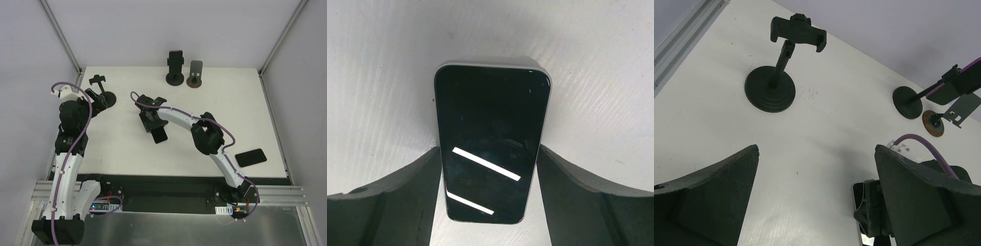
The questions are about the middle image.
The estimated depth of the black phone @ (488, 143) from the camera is 13.6 cm.
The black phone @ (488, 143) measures 6.9 cm across.
